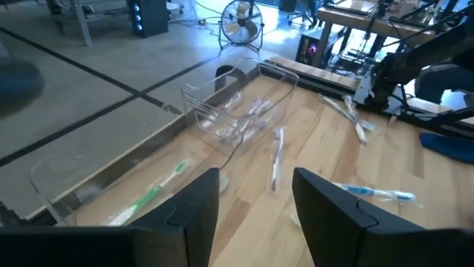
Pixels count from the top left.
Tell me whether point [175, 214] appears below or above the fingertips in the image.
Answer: below
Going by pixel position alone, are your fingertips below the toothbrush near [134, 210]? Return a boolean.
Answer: false
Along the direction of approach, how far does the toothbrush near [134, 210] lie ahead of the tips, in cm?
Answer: approximately 21.1 centimeters
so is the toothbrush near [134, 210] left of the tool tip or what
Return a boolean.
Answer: true
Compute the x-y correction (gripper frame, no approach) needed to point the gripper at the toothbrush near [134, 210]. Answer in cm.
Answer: left by 17.2 centimeters; down by 17.9 centimeters
